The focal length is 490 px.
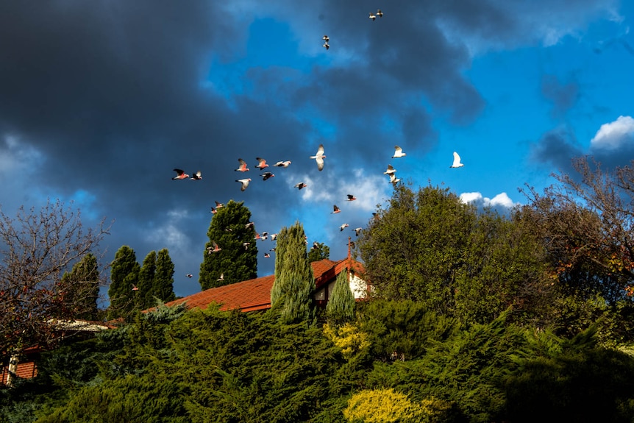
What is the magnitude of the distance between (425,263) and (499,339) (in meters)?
5.56

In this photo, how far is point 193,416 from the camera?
968cm

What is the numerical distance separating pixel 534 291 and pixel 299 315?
30.7 feet

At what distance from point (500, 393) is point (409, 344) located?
129 inches

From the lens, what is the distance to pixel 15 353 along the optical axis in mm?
12812

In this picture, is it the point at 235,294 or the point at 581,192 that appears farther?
the point at 235,294

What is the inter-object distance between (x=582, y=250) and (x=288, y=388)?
1508 cm

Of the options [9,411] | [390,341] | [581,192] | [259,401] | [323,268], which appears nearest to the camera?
[259,401]

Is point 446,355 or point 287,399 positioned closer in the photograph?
point 287,399

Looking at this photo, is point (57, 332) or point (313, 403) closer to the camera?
point (313, 403)

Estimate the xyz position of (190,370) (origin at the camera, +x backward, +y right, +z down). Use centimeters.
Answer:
(-1038, -267, 336)

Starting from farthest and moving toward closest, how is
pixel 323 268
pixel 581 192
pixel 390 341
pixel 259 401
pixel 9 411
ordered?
pixel 323 268 > pixel 581 192 > pixel 390 341 > pixel 9 411 > pixel 259 401

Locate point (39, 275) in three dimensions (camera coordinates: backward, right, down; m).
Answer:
(-12.84, -7.26, 1.67)

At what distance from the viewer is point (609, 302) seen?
2256cm

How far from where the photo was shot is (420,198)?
21.2m

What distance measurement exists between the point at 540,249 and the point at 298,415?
1438 cm

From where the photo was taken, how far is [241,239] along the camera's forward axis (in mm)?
36156

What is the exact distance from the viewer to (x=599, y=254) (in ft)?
64.1

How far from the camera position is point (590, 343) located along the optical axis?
1250 cm

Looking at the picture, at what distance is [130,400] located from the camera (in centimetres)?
870

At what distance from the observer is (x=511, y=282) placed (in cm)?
1816

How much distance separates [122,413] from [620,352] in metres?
11.6

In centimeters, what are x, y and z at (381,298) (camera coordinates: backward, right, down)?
(-1964, 257, 347)
